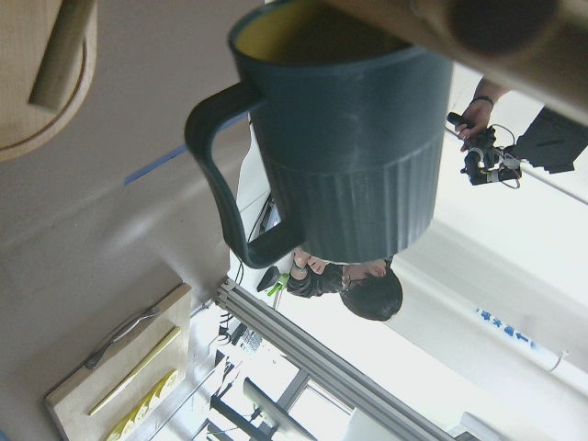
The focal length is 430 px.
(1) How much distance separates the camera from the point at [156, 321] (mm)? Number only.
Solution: 621
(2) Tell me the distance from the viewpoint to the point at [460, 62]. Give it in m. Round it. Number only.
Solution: 0.12
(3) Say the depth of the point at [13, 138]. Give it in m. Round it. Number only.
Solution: 0.28
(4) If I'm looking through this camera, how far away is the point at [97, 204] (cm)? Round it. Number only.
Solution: 40
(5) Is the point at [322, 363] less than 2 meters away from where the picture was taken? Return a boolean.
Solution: True
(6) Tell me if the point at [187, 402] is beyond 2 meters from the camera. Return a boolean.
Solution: False
